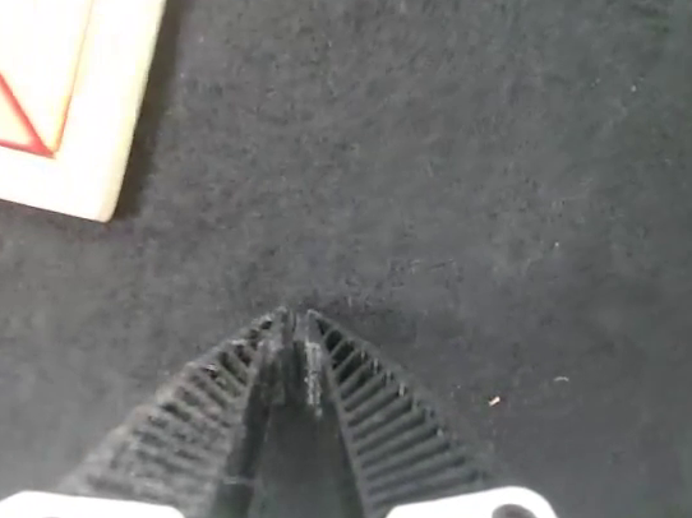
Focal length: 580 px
the surface at (125, 135) → the surface at (441, 297) length:
7.6 centimetres
nearer the camera, the surface at (216, 448) or the surface at (441, 297):
the surface at (216, 448)
the surface at (216, 448) ↔ the surface at (404, 200) distance:
6.6 centimetres
Distance (the surface at (296, 406), the surface at (58, 440)):
5.1 centimetres
measured depth of the surface at (58, 440):
12.3 centimetres
lens-to-surface at (125, 135) distance:
12.2 centimetres
